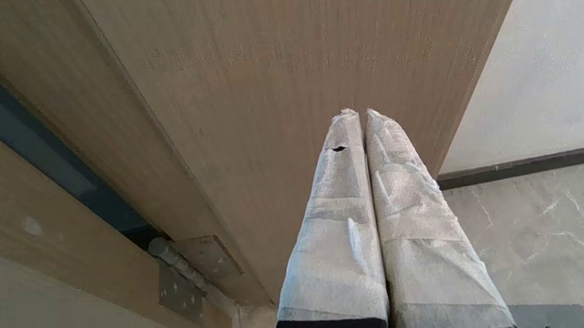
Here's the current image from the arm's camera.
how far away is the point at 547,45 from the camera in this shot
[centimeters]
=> Approximately 49.1 cm
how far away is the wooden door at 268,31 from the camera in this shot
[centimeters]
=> Approximately 20.2 cm
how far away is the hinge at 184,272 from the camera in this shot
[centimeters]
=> Approximately 51.4 cm
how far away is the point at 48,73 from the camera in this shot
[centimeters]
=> Approximately 22.7 cm
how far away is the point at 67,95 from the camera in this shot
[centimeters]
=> Approximately 24.3 cm
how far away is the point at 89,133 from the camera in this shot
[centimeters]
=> Approximately 27.6 cm
